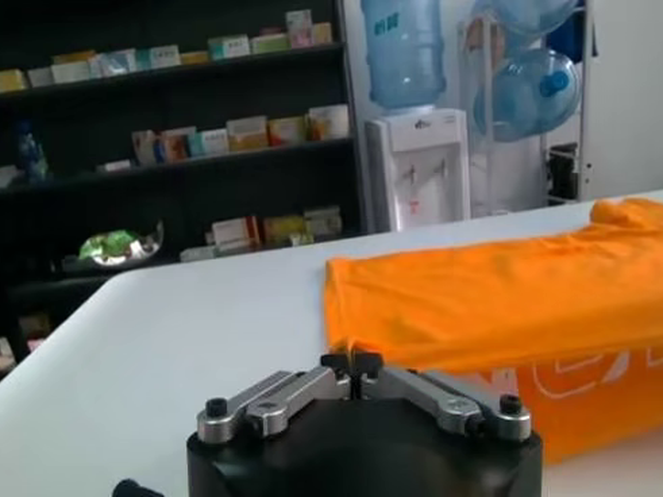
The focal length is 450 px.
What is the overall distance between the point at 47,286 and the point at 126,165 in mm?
540

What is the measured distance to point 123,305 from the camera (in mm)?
512

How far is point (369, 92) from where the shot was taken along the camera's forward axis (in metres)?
1.607

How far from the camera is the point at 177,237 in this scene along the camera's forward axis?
191.2cm

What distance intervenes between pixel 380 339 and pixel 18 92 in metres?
1.699

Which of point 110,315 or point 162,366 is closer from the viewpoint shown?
point 162,366

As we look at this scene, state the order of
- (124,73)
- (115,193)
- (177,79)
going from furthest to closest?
1. (115,193)
2. (177,79)
3. (124,73)

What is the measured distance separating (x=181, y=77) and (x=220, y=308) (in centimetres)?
142.3

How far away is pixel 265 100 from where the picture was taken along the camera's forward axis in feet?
5.838

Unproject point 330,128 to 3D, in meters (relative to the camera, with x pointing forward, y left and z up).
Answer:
(1.597, 0.005, 0.428)

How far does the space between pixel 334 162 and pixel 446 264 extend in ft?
4.632

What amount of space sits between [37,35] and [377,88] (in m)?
1.294

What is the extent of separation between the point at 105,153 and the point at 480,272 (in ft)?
5.840

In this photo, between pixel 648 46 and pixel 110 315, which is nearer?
pixel 110 315

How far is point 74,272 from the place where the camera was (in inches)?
66.59

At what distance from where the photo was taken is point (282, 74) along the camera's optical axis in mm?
1749

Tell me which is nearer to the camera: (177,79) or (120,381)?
(120,381)

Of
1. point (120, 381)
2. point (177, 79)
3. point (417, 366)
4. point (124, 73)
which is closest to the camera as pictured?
point (417, 366)

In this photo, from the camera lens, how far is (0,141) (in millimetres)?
1766

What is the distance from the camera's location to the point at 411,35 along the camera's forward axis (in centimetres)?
144.9

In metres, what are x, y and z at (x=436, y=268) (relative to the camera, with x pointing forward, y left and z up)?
(0.482, -0.114, -0.021)

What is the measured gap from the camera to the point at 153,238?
185.8 centimetres

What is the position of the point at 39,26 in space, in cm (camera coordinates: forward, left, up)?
(163.9, 109.1, 82.9)
